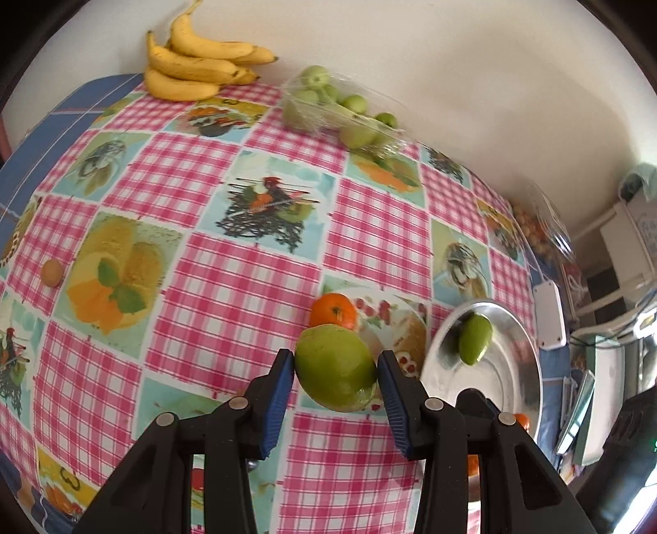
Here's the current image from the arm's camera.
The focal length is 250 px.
[INFO] estimated depth of the spot at x=274, y=385: 85 millimeters.
[INFO] d(the spot at x=456, y=256, the spot at x=498, y=277): 93 millimeters.
[INFO] the spot at x=323, y=377 or the spot at x=456, y=256 farther away: The spot at x=456, y=256.
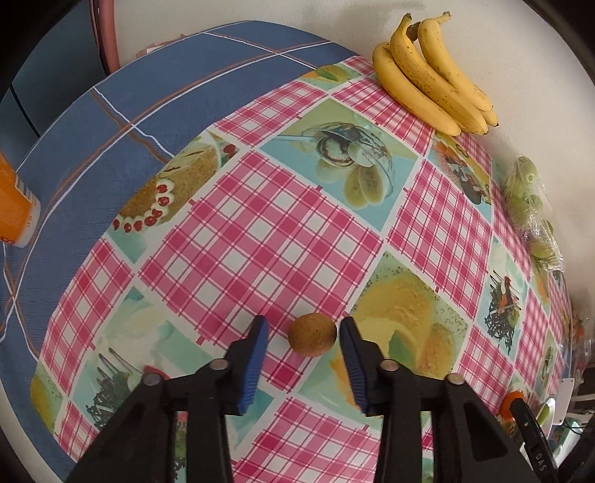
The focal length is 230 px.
[INFO] estimated depth of the spot at x=137, y=182: 133 millimeters.
[INFO] d(the spot at x=224, y=110, the spot at x=318, y=256): 157 millimeters.
[INFO] the spot at x=224, y=110 or the spot at x=125, y=369 farther away: The spot at x=224, y=110.
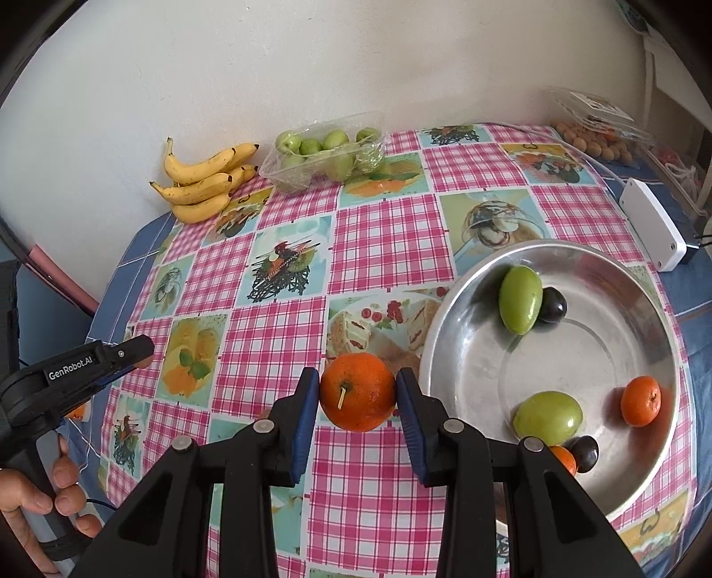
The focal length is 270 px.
[INFO] estimated depth of the spot at x=490, y=320: 201 millimeters.
[INFO] d(the spot at x=238, y=124, the spot at x=429, y=194): 379 millimeters.
[INFO] the spot at x=156, y=387 or the spot at x=304, y=129 farther away: The spot at x=304, y=129.
